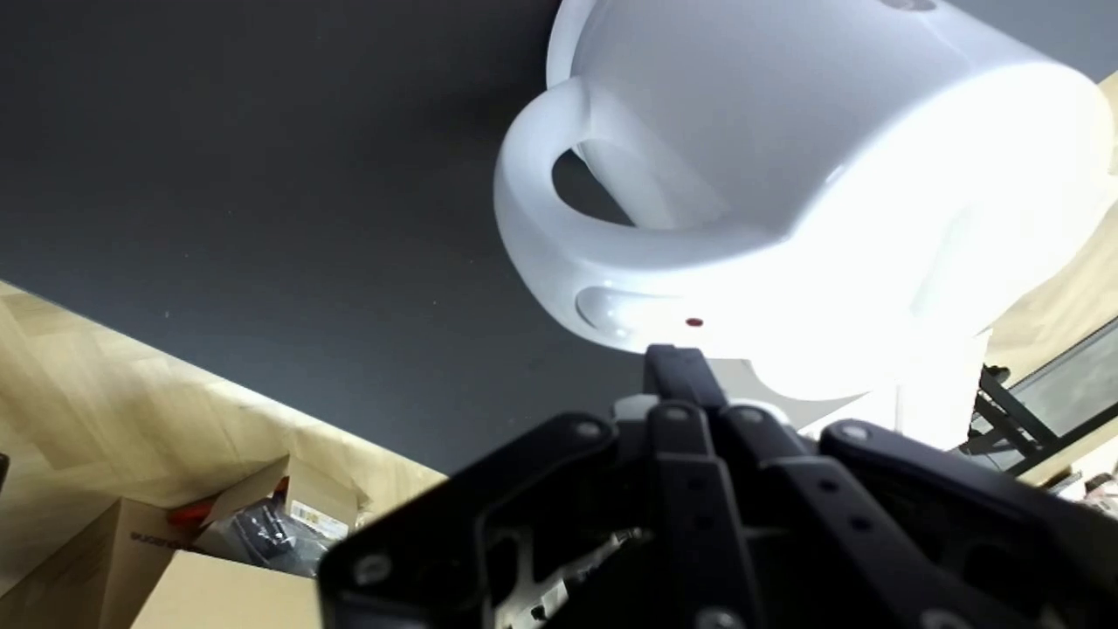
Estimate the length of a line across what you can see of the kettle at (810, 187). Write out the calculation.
True size ~ 19.3 cm
Endpoints: (546, 90), (1049, 276)
Apparent size = sqrt((1049 - 546)**2 + (276 - 90)**2) = 536 px
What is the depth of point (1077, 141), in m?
0.178
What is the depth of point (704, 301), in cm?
17.7
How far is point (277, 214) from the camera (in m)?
0.304
